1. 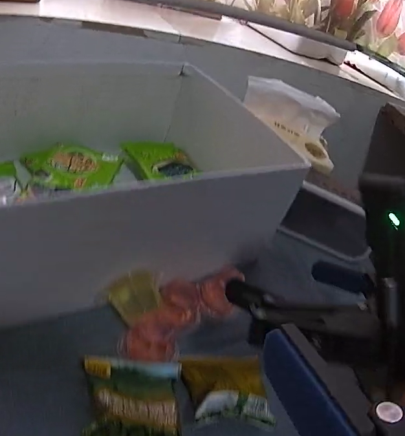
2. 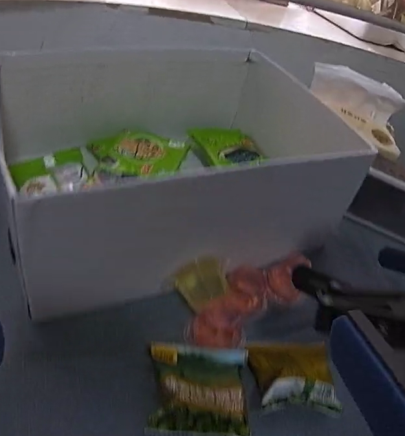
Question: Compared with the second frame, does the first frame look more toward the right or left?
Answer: right

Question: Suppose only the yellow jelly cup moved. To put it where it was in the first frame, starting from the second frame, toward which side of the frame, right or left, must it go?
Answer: left

